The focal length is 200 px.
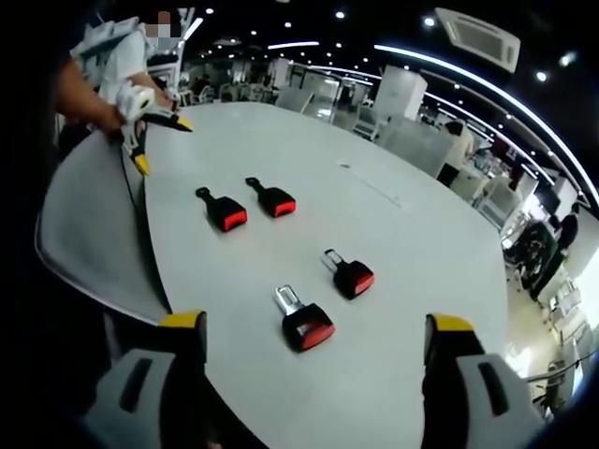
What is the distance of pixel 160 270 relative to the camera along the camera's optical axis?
22.4 centimetres

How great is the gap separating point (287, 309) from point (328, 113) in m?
6.010

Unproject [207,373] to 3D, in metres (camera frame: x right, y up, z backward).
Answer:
(-0.106, -0.154, -0.150)

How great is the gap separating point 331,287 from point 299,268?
56 millimetres

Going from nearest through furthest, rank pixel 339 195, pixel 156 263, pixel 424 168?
pixel 156 263, pixel 339 195, pixel 424 168

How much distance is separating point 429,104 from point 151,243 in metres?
7.040

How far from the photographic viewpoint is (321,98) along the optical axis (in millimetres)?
5074

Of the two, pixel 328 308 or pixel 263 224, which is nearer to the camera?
pixel 328 308

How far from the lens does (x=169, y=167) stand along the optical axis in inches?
17.09

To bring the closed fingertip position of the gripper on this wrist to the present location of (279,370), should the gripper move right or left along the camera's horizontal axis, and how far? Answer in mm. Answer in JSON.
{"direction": "left", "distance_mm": 33}

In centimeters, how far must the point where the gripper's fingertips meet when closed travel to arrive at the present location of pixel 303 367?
10.9

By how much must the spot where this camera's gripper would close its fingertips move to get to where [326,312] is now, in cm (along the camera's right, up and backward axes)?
(2.2, -4.7, -11.8)

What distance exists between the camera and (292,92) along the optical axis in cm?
157.3

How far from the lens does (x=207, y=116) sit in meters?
0.961

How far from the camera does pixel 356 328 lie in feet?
0.762

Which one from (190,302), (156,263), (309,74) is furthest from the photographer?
(309,74)

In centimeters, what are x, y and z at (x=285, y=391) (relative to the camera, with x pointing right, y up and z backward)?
(-2.2, -17.1, -15.8)

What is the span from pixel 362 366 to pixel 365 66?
22.826 ft

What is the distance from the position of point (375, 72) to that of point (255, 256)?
21.737 feet

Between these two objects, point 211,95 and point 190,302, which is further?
point 211,95

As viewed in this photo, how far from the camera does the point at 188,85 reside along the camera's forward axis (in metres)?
3.505

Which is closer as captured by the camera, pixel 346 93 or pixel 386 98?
pixel 386 98

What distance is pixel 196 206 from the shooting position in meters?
0.342

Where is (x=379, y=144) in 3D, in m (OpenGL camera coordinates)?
(0.458, 0.536, -1.100)

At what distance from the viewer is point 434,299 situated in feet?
0.950

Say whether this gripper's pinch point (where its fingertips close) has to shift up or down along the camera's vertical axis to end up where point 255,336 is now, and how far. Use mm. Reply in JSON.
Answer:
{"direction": "down", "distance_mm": 61}

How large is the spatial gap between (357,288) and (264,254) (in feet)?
0.476
